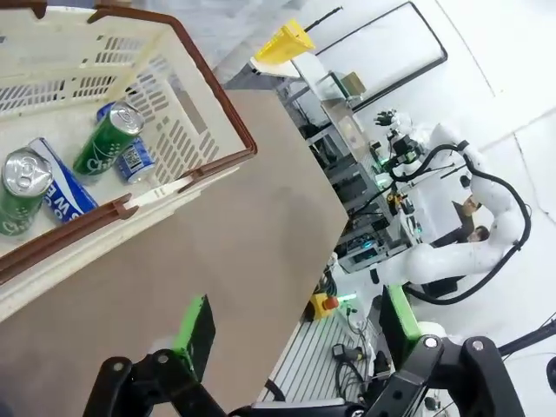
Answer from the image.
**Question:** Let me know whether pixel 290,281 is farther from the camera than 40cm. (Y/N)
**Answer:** Y

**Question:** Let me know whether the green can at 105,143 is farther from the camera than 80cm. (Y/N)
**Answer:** N

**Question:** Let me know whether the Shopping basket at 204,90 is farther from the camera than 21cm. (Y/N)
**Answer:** Y

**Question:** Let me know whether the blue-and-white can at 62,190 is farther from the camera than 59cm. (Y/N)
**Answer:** N

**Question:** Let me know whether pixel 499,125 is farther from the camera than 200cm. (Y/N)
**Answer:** Y

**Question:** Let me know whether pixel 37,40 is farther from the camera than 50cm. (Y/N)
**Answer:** N

